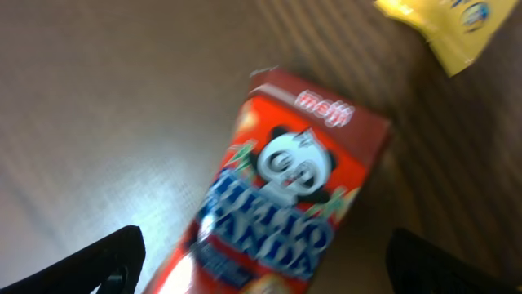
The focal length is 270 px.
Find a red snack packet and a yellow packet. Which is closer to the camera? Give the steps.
Red snack packet: at (308, 139), depth ≈ 11.4 cm
Yellow packet: at (457, 24), depth ≈ 13.9 cm
Comparison: 11.4 < 13.9
Closer: red snack packet
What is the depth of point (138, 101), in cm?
16.6
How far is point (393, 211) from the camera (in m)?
0.157
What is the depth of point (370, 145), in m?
0.114
